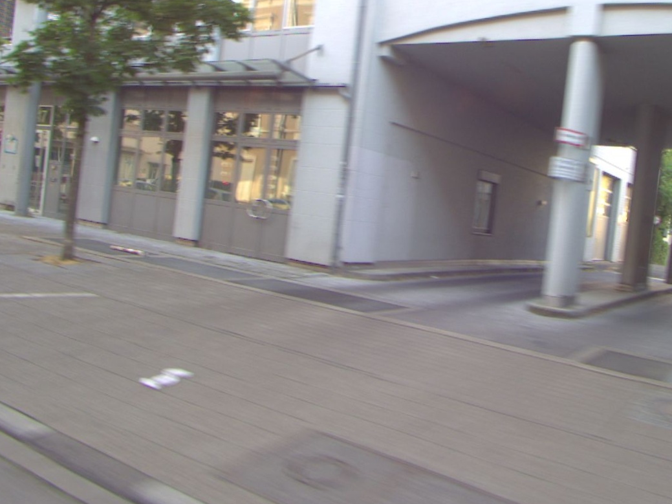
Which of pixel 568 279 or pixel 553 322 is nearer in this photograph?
pixel 553 322

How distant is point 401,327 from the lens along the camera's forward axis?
24.6ft

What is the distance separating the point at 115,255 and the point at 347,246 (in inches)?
159

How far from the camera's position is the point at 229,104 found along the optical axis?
14130 mm

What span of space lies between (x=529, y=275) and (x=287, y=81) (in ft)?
27.8

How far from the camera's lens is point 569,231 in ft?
31.9

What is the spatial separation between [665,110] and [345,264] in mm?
8313

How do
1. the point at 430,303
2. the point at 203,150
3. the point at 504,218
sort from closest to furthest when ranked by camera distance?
the point at 430,303
the point at 203,150
the point at 504,218

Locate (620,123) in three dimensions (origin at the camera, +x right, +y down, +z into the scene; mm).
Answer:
(7609, -3294, 16197)

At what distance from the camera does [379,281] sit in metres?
12.1

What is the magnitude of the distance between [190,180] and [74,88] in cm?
526

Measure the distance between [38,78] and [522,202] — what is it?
1365 centimetres

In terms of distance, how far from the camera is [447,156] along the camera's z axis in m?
14.7

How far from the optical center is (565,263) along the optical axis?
9.74 metres

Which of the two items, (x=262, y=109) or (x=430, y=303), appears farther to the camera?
(x=262, y=109)

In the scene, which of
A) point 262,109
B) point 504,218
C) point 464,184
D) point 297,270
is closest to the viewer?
point 297,270

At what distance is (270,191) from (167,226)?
325 centimetres

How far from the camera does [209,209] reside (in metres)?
14.4

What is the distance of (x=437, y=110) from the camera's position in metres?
14.0

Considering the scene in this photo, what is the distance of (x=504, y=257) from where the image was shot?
18096 millimetres

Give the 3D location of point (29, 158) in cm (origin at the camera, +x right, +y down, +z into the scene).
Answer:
(-784, -234, 1749)

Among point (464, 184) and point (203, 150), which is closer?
point (203, 150)

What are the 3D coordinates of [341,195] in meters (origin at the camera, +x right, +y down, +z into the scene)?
(0.13, -1.01, 11.86)
